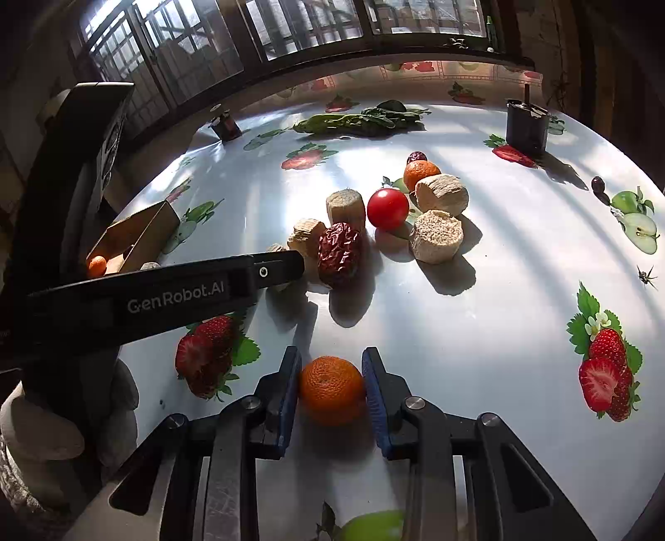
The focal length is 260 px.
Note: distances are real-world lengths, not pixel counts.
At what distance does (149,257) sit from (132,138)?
2.130 metres

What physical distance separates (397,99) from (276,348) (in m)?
0.522

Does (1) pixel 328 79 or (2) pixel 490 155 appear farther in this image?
(1) pixel 328 79

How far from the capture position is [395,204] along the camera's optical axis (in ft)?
0.535

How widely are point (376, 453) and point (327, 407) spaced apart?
0.117 feet

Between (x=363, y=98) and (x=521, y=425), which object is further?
(x=363, y=98)

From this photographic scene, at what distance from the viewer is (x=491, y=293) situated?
0.426 ft

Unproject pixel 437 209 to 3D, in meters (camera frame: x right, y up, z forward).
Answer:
(0.076, 0.054, 0.160)

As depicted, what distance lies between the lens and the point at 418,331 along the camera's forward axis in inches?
5.15

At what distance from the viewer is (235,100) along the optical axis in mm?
1005

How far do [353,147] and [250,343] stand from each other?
26.2 cm

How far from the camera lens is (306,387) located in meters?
0.103

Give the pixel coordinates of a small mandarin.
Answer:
(97, 266)

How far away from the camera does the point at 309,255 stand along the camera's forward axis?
169mm

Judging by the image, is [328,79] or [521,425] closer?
[521,425]

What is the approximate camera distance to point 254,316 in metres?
0.166

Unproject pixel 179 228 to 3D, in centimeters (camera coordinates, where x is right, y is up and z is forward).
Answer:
(-19.5, 7.7, 28.8)

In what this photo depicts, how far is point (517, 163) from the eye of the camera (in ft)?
0.654
